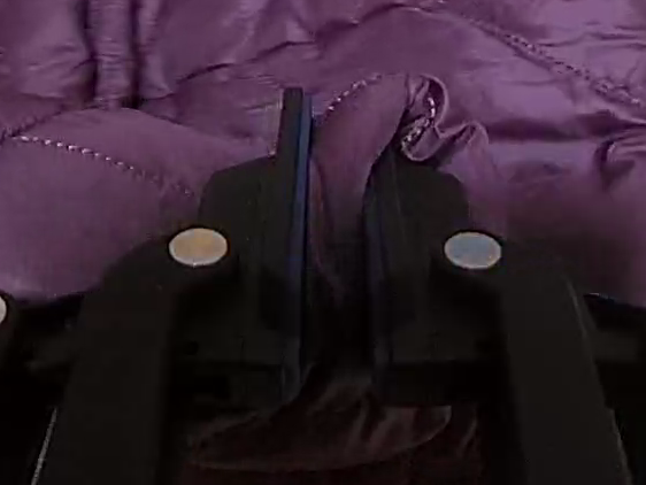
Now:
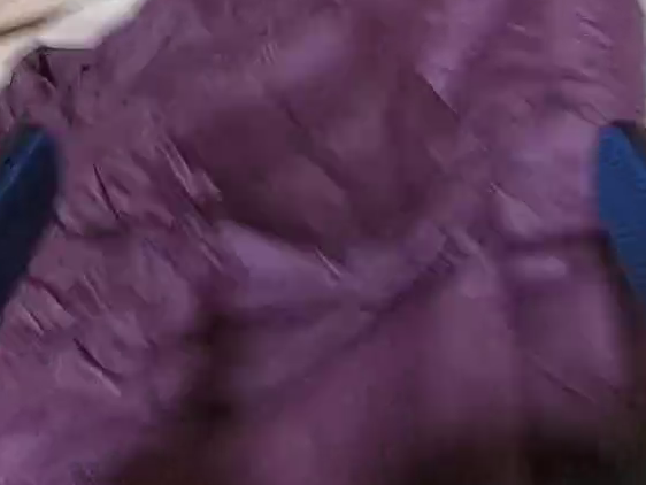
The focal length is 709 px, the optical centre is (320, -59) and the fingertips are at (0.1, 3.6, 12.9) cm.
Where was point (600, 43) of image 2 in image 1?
out of view
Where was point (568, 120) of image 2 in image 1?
out of view
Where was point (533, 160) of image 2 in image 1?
[552, 23]
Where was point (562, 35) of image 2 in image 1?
out of view
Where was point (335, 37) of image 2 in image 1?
out of view
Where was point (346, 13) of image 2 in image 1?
out of view
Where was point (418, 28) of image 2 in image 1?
out of view
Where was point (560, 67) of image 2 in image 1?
out of view
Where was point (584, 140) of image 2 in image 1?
[614, 2]
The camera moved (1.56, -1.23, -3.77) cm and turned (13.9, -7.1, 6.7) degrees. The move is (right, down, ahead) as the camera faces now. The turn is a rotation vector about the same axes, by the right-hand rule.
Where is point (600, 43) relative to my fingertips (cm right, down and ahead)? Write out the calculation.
Match in image 1: out of view, so can't triangulate
Depth ≈ 18.7 cm
Right of the camera ≈ 7.9 cm
Down from the camera ≈ 2.9 cm
From the fingertips = (right, down, depth) - fingertips = (7.9, 2.9, 18.7) - (0.1, 3.6, 12.9) = (7.8, -0.7, 5.8) cm
Would closing now pinch that exact spot? no
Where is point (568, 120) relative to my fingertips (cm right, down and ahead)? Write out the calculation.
Match in image 1: out of view, so can't triangulate
Depth ≈ 17.3 cm
Right of the camera ≈ 6.5 cm
Down from the camera ≈ 4.7 cm
From the fingertips = (right, down, depth) - fingertips = (6.5, 4.7, 17.3) - (0.1, 3.6, 12.9) = (6.4, 1.1, 4.4) cm
Would closing now pinch that exact spot? no
